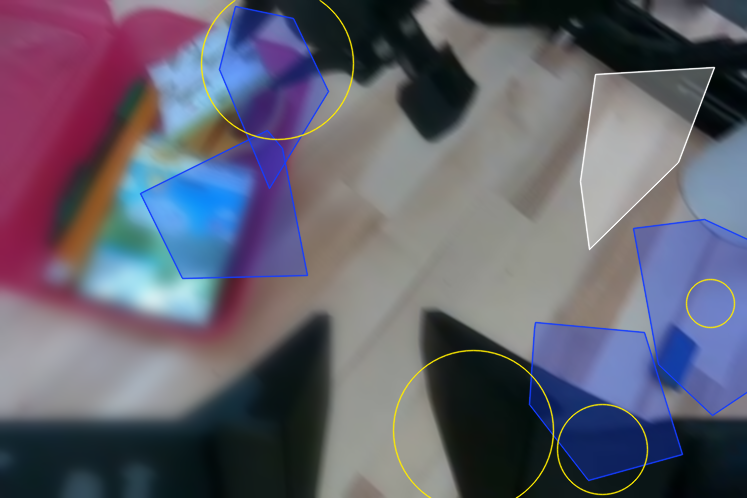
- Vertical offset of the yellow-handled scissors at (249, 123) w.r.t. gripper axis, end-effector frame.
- 3.3cm up
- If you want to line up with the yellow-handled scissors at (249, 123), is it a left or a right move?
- left
